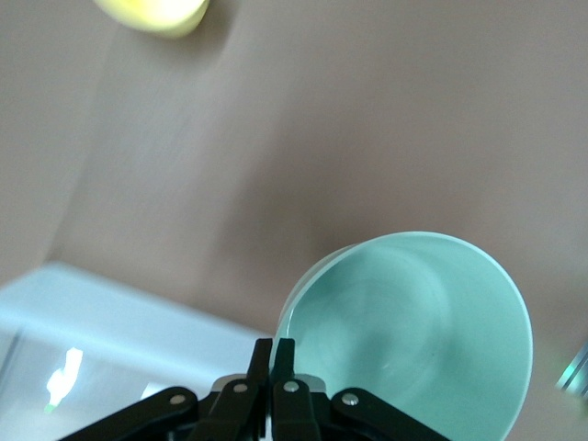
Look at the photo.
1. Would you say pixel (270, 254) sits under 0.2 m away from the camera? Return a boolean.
false
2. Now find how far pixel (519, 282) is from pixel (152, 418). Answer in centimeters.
44.9 cm
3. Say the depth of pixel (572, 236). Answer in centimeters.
42.2 cm
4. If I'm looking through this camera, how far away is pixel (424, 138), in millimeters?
352 mm
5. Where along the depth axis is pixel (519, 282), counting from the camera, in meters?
0.425 m
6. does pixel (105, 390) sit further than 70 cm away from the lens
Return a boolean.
false
